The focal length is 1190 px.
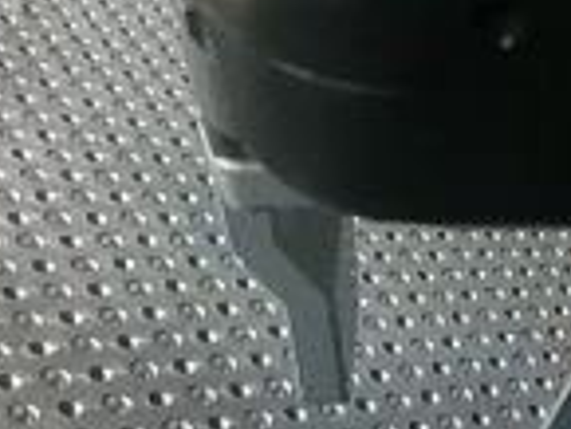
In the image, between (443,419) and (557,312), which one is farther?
(557,312)

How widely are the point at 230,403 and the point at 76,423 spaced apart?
2.03 inches

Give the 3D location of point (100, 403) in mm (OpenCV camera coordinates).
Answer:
(-56, 58, 378)

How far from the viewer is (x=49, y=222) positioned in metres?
0.457

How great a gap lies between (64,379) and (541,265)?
0.242 meters

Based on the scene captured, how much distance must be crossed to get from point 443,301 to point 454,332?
2.5 centimetres

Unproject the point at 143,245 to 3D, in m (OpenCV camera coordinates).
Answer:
(-0.052, 0.012, 0.458)

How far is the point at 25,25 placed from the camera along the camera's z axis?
1.915 ft

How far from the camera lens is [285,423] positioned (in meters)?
0.393

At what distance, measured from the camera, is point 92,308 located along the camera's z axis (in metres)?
0.417

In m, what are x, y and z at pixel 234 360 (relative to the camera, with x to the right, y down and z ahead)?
(-0.018, 0.050, 0.415)

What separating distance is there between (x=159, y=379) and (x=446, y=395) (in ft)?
0.346

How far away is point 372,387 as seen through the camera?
1.388 ft

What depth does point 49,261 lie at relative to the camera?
0.434 metres

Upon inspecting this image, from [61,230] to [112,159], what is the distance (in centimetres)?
6.2

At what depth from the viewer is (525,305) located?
0.503m

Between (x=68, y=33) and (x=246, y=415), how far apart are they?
0.261 m

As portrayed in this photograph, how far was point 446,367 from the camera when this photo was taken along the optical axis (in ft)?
1.469

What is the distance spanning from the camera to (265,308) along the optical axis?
44.7 cm
